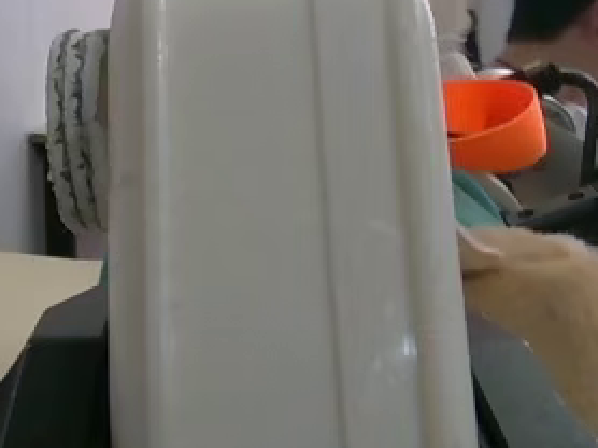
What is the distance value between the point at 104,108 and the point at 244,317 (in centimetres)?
3.0

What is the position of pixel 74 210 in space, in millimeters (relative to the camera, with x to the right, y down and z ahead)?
(-24, -1, 87)

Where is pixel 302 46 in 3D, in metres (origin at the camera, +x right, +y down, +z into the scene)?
(0.000, -0.016, 0.076)

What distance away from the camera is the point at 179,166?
0.07 meters

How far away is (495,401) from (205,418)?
0.02 meters

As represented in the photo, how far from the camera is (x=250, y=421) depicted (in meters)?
0.06

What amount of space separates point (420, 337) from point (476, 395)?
0.034 feet

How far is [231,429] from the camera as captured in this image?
0.06m

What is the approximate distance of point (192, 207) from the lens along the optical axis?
6.9 cm

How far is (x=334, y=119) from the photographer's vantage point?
0.07 metres

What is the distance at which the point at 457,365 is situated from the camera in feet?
0.22

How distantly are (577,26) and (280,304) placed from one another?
3.040ft

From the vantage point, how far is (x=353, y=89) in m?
0.07

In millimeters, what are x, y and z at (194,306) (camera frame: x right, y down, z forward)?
(-8, 6, 66)

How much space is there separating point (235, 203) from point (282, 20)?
1.8 cm

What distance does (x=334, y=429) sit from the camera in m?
0.06

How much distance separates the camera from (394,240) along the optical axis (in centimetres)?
7.0
